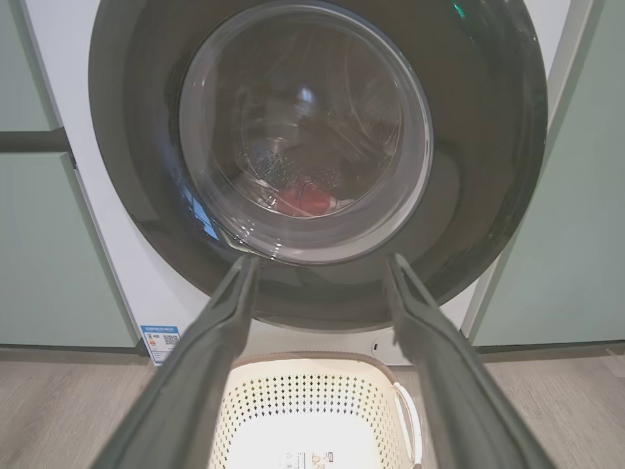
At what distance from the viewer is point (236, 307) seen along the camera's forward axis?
0.293ft

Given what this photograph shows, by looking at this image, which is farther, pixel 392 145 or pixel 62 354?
pixel 62 354

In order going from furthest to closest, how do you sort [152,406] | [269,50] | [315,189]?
[315,189]
[269,50]
[152,406]

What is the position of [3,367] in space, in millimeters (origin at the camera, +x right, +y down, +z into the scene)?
(-696, 301, 728)

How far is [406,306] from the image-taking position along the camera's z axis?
83mm

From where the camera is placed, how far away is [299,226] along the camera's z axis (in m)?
0.492

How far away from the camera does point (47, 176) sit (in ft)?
1.450

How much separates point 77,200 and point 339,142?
0.380 metres

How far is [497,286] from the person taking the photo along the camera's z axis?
21.55 inches

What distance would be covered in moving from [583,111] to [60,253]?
0.782m

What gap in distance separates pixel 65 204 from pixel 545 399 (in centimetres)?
92.8

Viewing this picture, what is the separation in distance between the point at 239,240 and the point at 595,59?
51.5 cm

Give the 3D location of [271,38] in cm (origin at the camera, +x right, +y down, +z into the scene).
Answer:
(-4.7, -22.5, 36.2)

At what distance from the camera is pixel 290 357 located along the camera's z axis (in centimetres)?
54.9

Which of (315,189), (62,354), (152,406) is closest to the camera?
(152,406)

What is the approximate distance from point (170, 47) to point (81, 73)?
0.379 feet

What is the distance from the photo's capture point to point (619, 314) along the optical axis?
1.974 ft

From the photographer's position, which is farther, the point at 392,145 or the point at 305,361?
the point at 305,361

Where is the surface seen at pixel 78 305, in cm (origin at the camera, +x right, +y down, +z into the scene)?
(-41.6, 12.6, 58.3)

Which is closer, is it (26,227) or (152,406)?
(152,406)

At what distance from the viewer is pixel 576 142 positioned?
40.5 cm

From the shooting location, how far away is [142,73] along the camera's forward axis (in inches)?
13.67

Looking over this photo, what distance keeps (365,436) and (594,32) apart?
67.6cm
